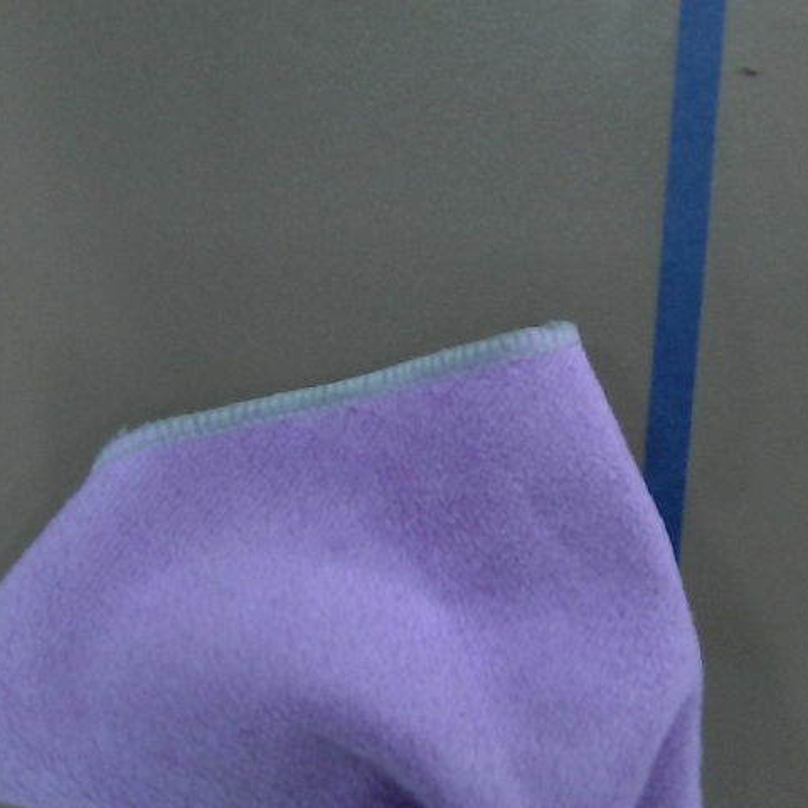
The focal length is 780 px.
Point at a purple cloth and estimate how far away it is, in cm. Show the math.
Location: (394, 590)
Endpoints: (14, 564), (675, 564)
Size in pixels = 675 - 14 = 661 px
Physical size ~ 14.3 cm
Distance = focal length * physical size / size in pixels = 780 * 14.3 / 661 = 16.9 cm
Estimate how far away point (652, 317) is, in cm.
17.7
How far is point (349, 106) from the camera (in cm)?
17.5
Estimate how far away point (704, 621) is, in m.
0.183
